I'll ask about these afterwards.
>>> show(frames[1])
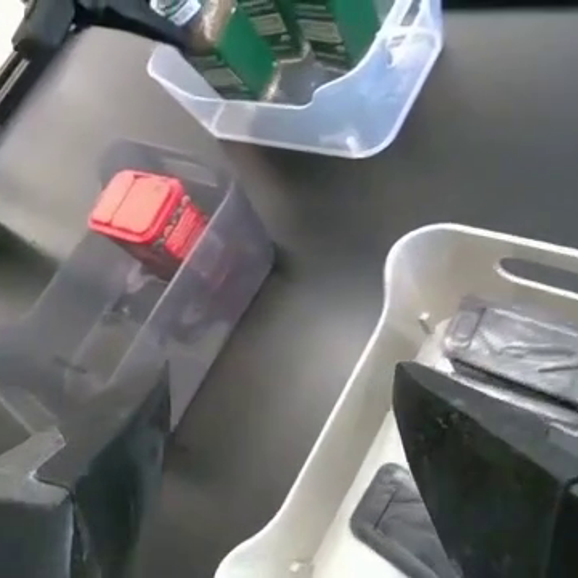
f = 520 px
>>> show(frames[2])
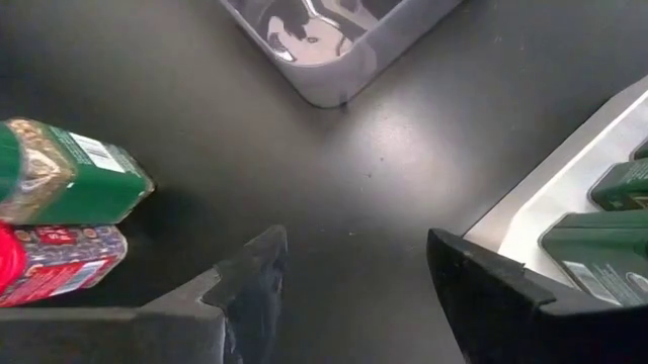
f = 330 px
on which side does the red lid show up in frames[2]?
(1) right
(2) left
(2)
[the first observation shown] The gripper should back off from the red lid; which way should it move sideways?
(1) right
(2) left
(1)
